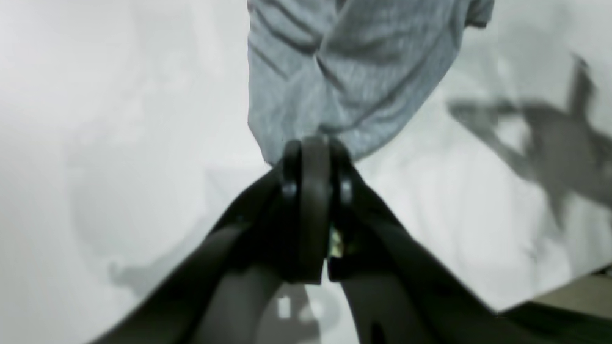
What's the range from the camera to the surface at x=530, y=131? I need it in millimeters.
278
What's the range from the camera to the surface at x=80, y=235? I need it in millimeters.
231
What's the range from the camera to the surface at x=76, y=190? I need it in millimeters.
235
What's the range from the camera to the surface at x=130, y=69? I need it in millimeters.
253
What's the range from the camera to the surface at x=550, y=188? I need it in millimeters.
272
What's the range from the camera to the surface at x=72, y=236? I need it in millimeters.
230
